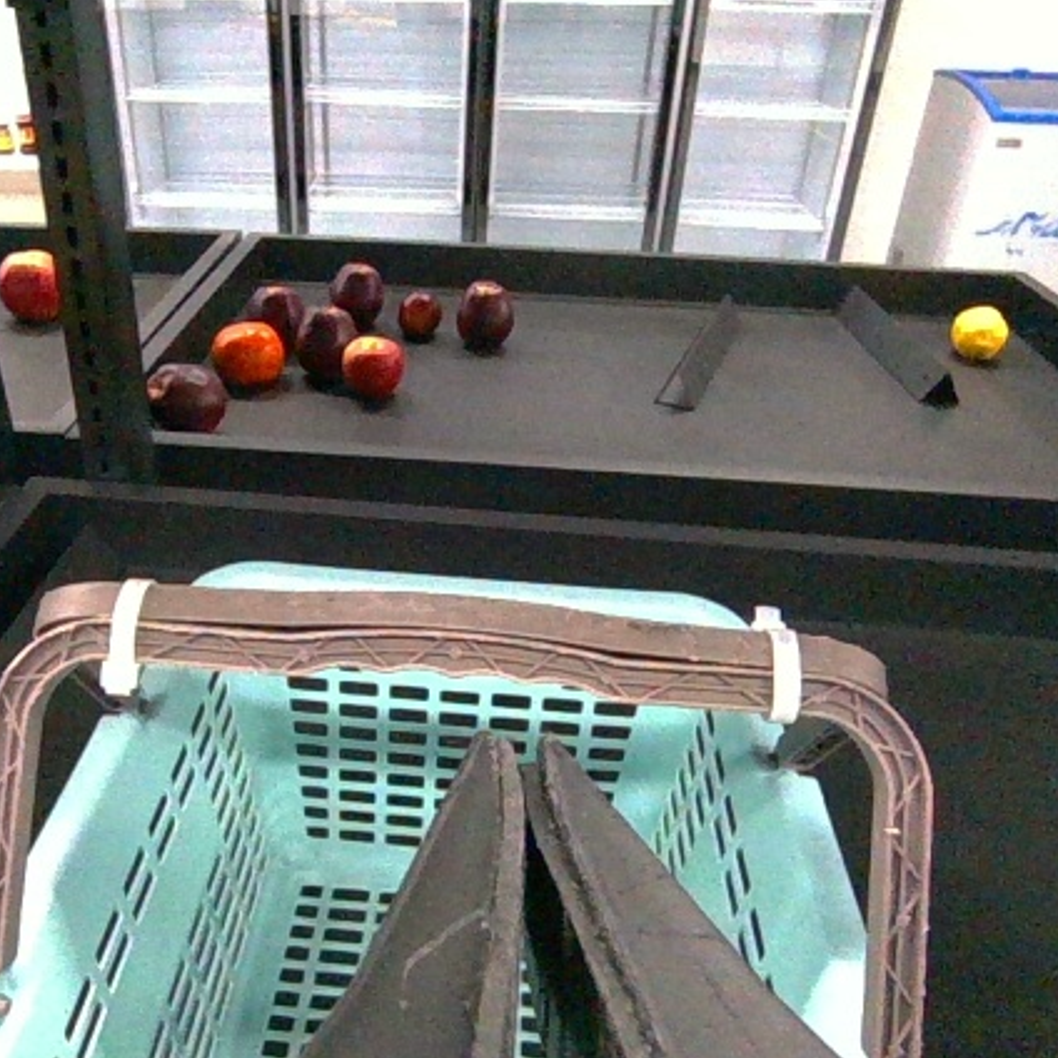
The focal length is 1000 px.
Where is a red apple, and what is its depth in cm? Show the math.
Pixel: (378, 360)
Opposite edges: (374, 335), (374, 400)
Size in the image = 400 - 335 = 65 px
Actual size ≈ 7.8 cm
Depth = focal length * actual size / size in the image = 1000 * 7.8 / 65 = 120.0 cm
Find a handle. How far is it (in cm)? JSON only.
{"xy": [627, 660], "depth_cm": 29.6}
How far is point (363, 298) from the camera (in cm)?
138.0
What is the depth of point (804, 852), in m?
0.366
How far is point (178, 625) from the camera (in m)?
0.308
